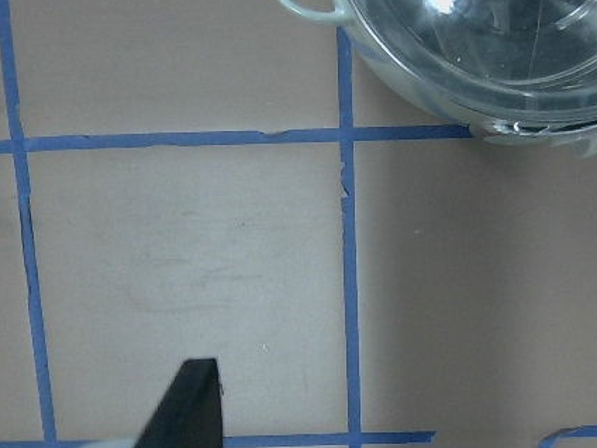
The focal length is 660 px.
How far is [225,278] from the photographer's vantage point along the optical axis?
507 millimetres

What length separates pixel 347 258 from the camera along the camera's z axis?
1.620 feet

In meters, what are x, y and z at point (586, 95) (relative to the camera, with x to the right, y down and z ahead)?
(0.151, -0.068, 0.332)

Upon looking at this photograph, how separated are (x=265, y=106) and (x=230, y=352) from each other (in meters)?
0.19

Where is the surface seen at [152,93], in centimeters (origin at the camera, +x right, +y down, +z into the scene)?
(-10.4, -9.4, 48.7)

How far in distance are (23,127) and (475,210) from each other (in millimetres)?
336

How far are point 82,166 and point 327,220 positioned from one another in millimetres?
184

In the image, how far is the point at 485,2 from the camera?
0.42m

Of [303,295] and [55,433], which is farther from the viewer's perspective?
[55,433]

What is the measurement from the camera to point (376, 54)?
1.181 ft

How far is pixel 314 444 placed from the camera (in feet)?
1.72

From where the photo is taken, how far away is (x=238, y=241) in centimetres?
50.1

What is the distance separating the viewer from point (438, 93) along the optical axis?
0.34m

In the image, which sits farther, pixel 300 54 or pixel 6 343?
pixel 6 343

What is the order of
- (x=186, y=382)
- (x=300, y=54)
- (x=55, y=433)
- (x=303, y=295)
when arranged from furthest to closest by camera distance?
(x=55, y=433), (x=303, y=295), (x=300, y=54), (x=186, y=382)

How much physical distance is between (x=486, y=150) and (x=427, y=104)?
0.10m

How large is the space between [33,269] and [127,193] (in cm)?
9.5

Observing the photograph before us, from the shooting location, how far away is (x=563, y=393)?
494 millimetres

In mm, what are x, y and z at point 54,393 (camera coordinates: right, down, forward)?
(-189, 132, 538)

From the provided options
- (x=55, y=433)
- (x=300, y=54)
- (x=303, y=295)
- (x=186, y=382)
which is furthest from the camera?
(x=55, y=433)

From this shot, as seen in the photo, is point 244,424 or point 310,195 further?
point 244,424

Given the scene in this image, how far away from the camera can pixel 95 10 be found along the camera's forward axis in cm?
48.0

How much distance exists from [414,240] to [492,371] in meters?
0.12
